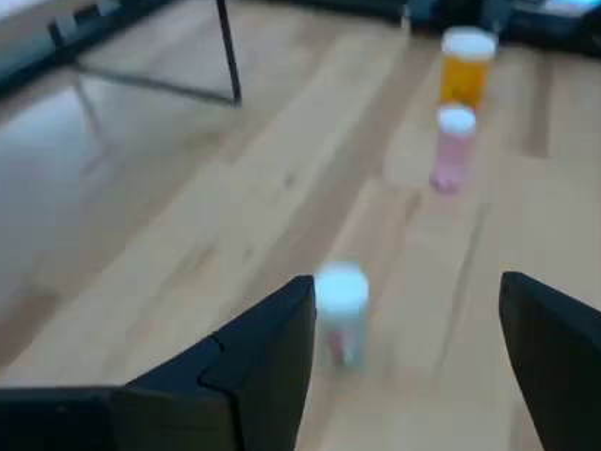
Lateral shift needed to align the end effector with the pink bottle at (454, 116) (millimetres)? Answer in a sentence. The left/right displacement of the pink bottle at (454, 116) relative to the tool tip is 53 mm to the right.
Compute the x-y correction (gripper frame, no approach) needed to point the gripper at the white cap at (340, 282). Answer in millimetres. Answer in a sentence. The sideways and vertical offset from the gripper's axis to the white cap at (340, 282) is 22 mm to the left and 54 mm down.
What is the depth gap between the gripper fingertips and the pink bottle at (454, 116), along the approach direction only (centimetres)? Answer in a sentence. The approach-axis offset between the TCP and the pink bottle at (454, 116) is 24.2 cm.
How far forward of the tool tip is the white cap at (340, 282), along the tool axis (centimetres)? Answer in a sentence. Moving straight along its axis, the tool tip reaches the level of the white cap at (340, 282) after 10.6 cm.
